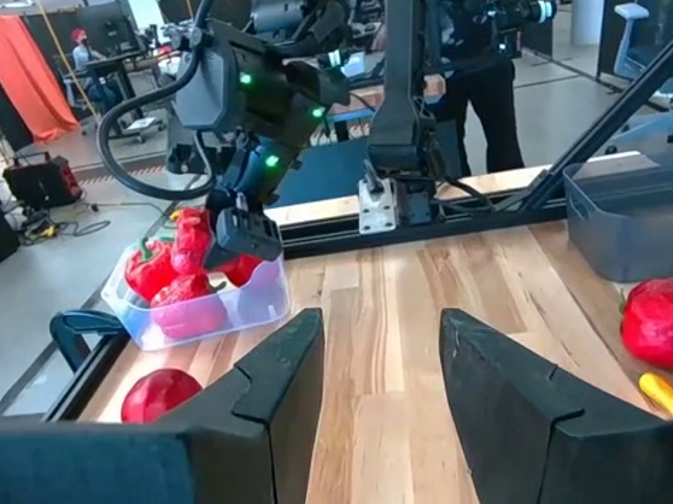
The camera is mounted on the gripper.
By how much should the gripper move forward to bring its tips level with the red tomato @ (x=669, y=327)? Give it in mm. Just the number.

206

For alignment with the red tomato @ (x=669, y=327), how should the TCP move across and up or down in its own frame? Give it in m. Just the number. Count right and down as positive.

(+0.232, +0.114)

